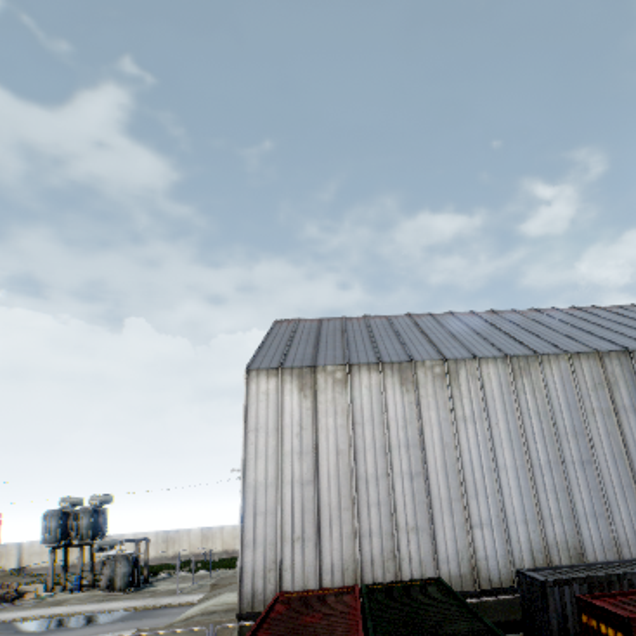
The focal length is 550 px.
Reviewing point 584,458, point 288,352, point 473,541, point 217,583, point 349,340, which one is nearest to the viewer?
point 473,541

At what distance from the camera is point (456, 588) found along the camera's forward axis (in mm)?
19214

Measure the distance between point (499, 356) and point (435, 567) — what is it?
380 inches

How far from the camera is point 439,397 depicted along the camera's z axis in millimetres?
23230

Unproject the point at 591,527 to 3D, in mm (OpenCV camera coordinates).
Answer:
(10813, 8330, 19868)

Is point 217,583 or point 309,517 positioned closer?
point 309,517

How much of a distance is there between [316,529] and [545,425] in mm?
10432

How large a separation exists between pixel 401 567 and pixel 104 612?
2500 centimetres

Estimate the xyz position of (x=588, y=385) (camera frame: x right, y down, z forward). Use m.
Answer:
(12.10, 3.07, 23.00)

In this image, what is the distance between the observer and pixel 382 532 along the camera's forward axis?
20496mm

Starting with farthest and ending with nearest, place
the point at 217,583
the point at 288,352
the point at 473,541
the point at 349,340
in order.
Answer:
the point at 217,583 → the point at 349,340 → the point at 288,352 → the point at 473,541

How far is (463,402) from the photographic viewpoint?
23013mm

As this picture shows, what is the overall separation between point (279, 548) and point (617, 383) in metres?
16.0

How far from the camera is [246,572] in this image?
796 inches

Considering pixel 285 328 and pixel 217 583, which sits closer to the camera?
pixel 285 328

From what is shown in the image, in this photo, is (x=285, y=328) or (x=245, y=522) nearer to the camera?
(x=245, y=522)

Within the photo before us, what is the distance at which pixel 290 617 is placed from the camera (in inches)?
538

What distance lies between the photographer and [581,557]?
1935 cm

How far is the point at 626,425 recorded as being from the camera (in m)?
21.9

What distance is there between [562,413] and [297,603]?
542 inches

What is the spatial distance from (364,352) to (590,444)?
431 inches

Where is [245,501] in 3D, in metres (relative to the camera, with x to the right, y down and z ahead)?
(-2.67, 7.21, 21.58)

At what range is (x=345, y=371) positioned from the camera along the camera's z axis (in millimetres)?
24175
